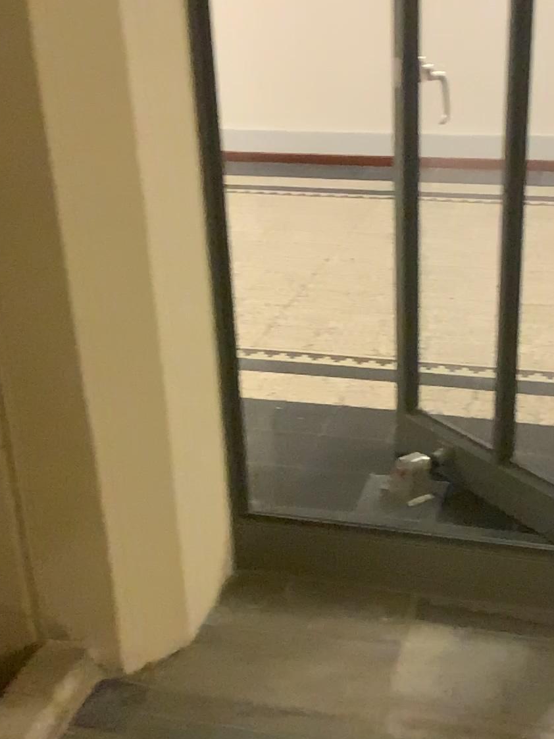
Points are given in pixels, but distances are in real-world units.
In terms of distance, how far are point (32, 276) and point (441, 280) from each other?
169 cm

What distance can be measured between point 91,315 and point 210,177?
39cm

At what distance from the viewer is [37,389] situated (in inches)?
77.2

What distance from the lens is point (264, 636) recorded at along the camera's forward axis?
7.36ft

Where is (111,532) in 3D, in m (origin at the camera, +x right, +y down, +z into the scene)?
(-0.32, 0.31, 2.04)

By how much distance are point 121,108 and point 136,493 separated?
0.72 m

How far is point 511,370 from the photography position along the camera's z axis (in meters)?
2.48

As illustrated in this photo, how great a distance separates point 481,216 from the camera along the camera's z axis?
126 inches

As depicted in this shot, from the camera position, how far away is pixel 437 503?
260 centimetres

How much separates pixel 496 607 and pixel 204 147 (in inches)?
45.3

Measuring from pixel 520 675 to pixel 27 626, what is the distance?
101 centimetres

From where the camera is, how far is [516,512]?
231cm

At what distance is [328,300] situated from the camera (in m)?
4.16

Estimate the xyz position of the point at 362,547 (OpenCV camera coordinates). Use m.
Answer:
(0.20, 0.40, 2.37)

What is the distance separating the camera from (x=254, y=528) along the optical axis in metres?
2.51

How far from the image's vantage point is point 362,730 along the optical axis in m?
1.97

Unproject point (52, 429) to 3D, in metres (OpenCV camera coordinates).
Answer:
(-0.42, 0.11, 1.98)
